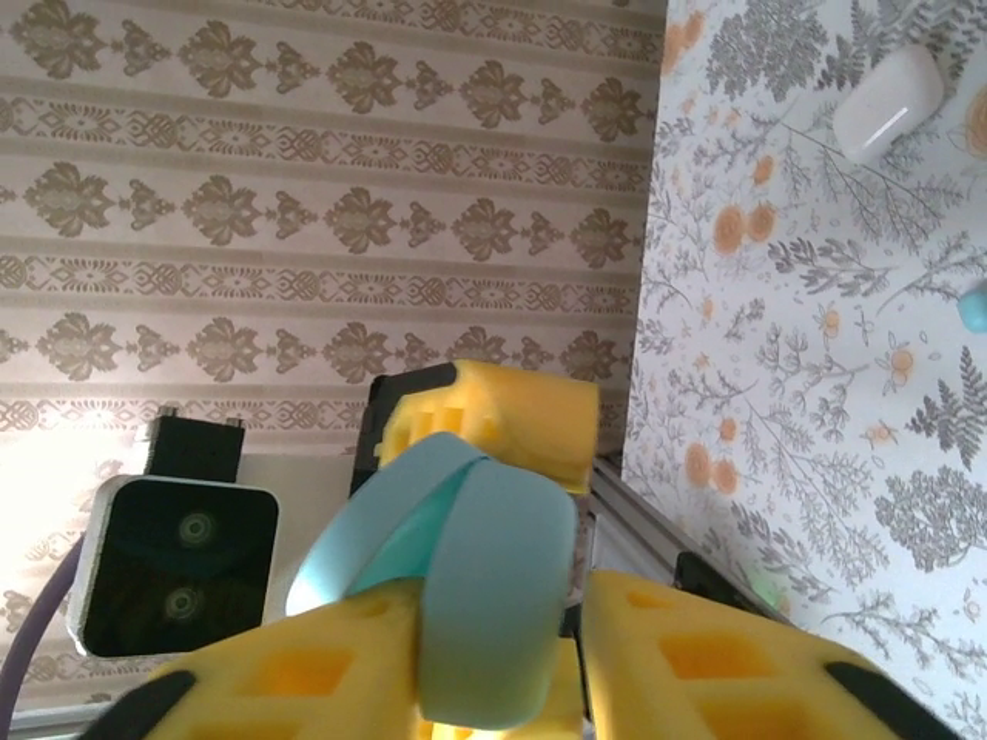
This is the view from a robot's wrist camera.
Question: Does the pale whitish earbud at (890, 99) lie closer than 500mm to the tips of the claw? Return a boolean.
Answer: true

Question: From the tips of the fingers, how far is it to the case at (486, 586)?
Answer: Close to 1.4cm.

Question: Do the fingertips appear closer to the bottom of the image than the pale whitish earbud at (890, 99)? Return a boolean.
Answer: True.

